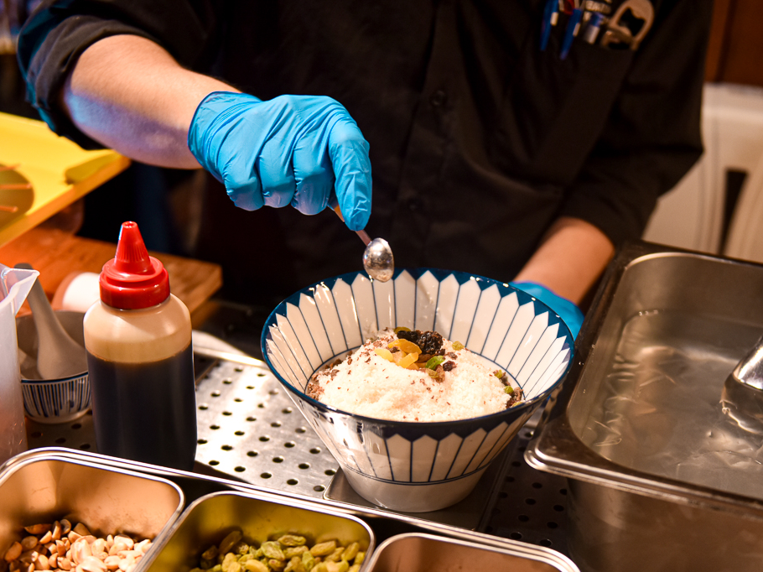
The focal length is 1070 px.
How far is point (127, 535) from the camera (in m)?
0.639
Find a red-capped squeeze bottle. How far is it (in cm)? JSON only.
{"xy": [141, 361], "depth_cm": 62.1}
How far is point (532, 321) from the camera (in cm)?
70.6
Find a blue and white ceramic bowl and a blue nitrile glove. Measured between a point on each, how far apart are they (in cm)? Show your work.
Blue and white ceramic bowl: at (426, 307), depth ≈ 74.1 cm
Blue nitrile glove: at (283, 153), depth ≈ 72.2 cm
Difference across the image ≈ 14.2 cm
Depth difference = 74.1 - 72.2 = 1.9 cm
Straight-line distance = sqrt(difference across the image^2 + depth difference^2) = sqrt(14.2^2 + 1.9^2) = 14.3 cm
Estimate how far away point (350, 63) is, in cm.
91.6
